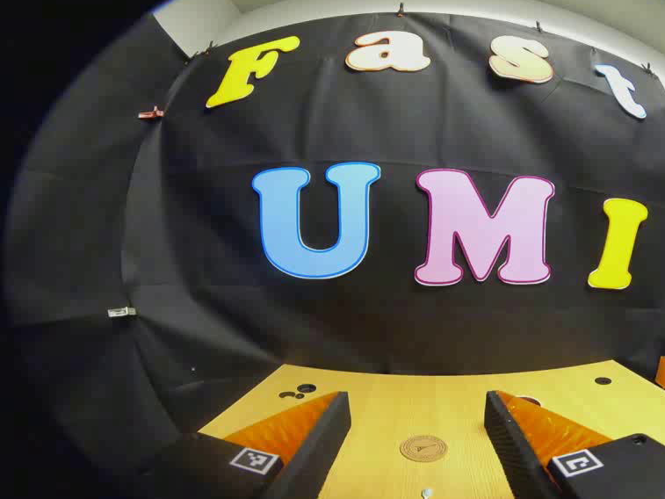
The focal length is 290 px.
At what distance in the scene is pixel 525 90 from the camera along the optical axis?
20.73 inches

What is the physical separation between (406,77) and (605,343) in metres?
1.088

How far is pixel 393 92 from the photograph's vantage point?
64.3cm

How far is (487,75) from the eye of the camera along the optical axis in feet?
1.848

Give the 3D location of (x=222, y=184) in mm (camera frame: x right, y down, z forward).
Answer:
(-331, -213, 761)

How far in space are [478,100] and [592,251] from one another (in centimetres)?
57.2

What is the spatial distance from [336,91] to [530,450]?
0.864 m

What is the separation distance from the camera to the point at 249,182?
2.422 ft

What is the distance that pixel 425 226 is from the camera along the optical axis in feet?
2.099

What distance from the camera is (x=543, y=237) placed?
56.2cm

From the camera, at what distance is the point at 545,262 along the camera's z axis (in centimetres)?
56.6

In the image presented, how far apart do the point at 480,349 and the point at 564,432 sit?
0.683 meters

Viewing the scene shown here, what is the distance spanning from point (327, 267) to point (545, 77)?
88.0 cm

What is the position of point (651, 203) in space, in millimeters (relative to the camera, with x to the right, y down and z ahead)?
(917, -203, 417)

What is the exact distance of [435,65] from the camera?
1.994 ft

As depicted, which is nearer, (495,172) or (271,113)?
(495,172)

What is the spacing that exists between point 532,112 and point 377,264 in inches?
25.11

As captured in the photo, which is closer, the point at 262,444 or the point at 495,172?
the point at 262,444

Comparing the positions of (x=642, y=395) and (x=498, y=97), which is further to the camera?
(x=498, y=97)

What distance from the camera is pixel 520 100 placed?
0.542 m

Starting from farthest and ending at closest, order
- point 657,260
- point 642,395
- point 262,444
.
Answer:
point 657,260 > point 642,395 > point 262,444

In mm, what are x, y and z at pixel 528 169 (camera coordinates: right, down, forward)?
(471, -249, 557)

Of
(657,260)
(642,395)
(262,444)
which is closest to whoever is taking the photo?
(262,444)
